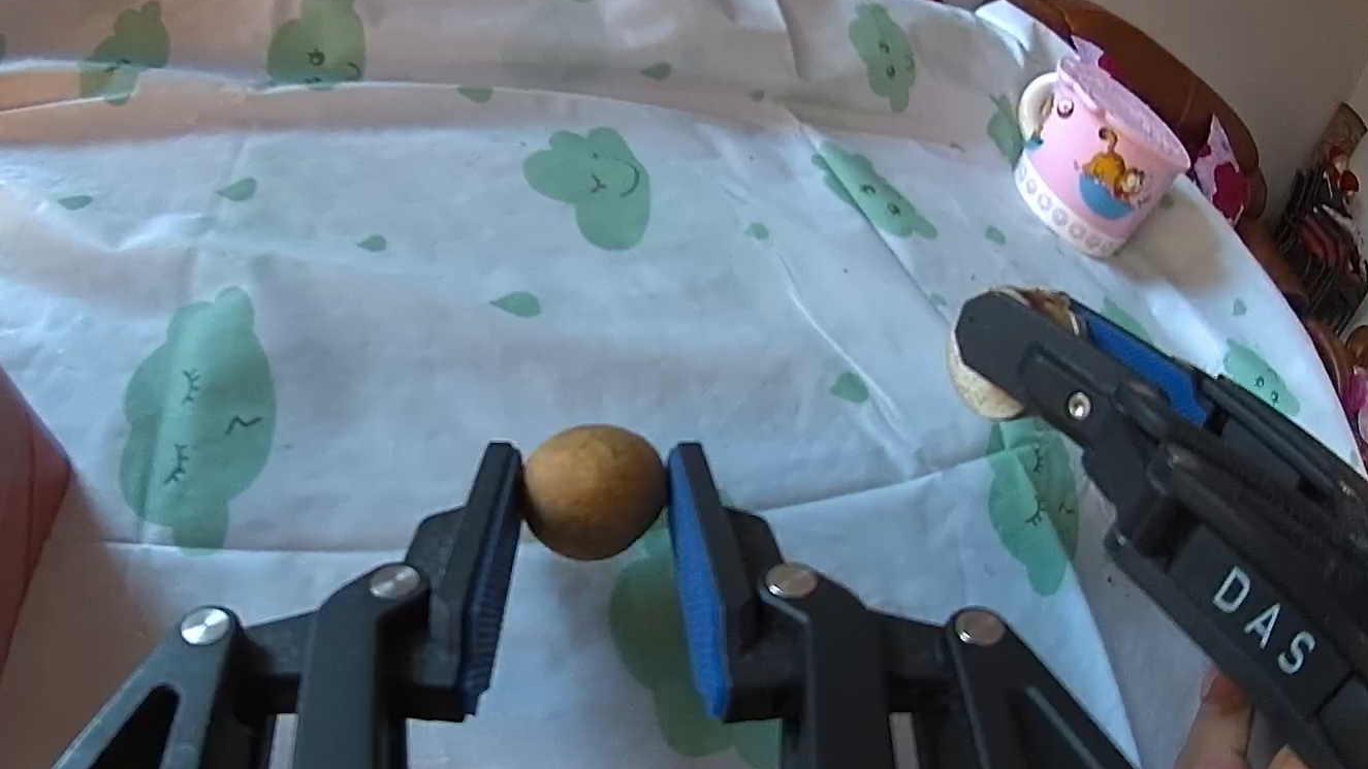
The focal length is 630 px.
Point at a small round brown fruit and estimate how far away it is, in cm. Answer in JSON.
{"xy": [592, 493], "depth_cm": 10.5}
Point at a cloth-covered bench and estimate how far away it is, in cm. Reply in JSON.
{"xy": [426, 259], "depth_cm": 17.8}
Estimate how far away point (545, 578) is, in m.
0.12
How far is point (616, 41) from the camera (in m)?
0.26
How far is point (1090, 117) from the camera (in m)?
0.24
